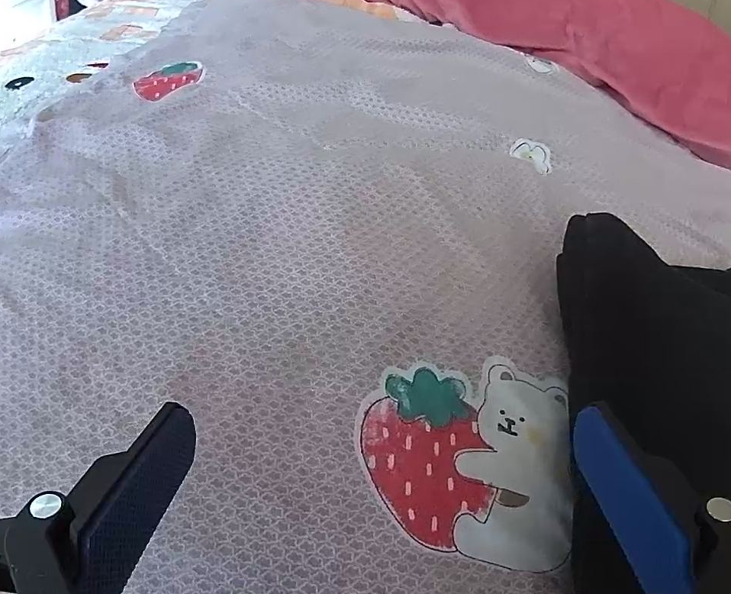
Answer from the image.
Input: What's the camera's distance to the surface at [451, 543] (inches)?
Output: 5.4
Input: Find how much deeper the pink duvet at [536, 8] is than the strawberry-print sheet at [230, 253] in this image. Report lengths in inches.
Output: 9.9
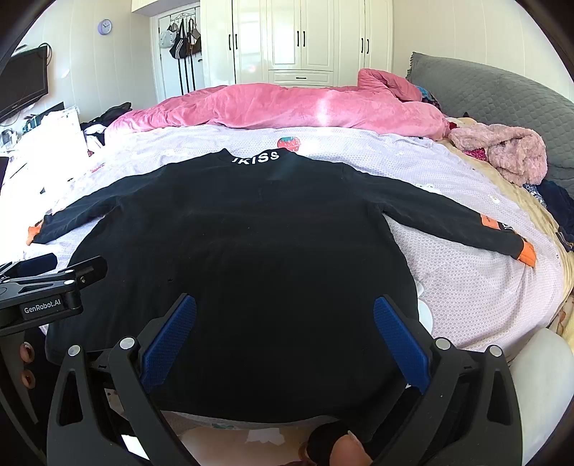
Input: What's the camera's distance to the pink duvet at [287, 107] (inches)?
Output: 21.2
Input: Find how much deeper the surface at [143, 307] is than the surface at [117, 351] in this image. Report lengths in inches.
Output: 4.6
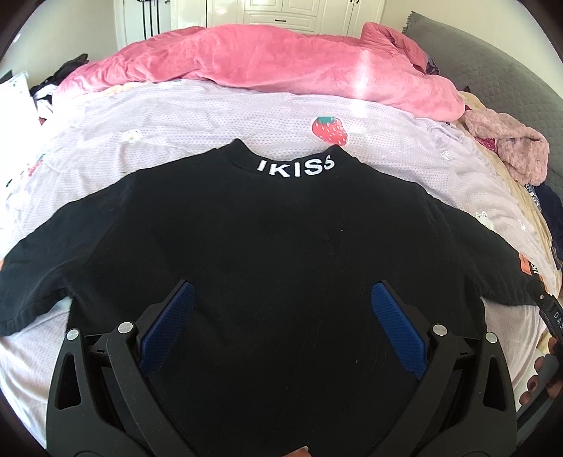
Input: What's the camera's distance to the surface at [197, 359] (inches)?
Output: 4.9
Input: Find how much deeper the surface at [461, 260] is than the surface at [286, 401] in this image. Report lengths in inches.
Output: 3.0
